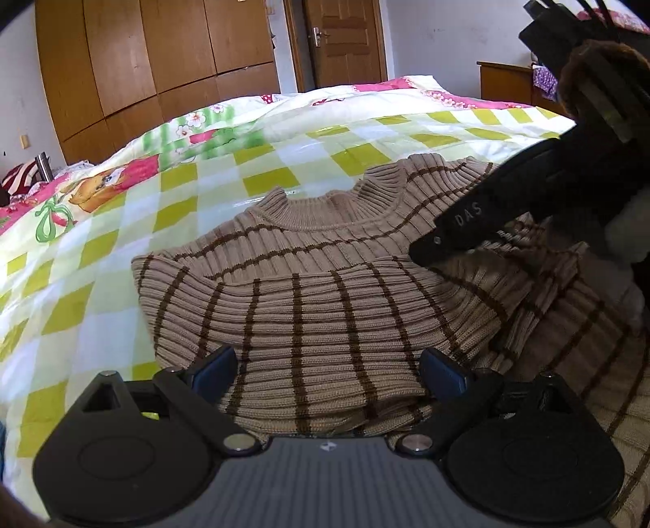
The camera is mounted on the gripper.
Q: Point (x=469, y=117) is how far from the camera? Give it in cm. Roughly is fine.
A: 46 centimeters
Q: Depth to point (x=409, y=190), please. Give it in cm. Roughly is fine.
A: 25 centimeters
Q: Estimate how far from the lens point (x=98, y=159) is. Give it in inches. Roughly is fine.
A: 62 inches
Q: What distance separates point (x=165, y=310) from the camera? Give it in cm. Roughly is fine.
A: 16 centimeters
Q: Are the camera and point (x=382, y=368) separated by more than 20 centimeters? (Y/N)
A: N
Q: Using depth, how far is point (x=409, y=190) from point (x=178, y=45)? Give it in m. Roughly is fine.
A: 2.09 meters
